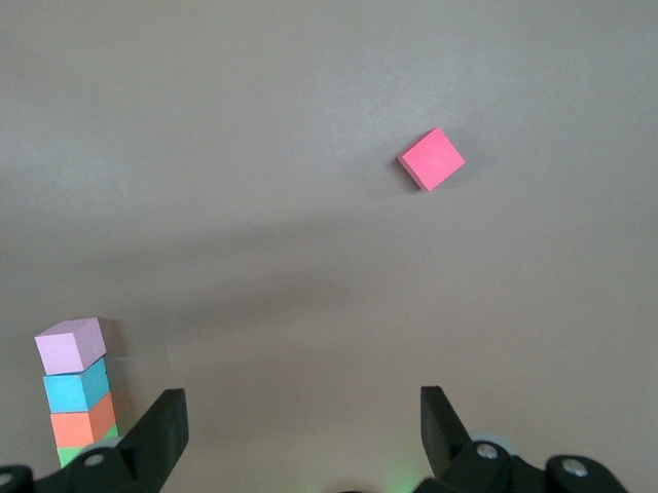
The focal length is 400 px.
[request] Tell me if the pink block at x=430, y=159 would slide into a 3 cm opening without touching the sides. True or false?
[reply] false
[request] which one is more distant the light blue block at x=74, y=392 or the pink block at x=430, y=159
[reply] light blue block
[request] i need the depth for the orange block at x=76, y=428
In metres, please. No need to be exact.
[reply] 0.61
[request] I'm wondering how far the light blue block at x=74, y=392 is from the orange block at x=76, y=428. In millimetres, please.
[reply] 62
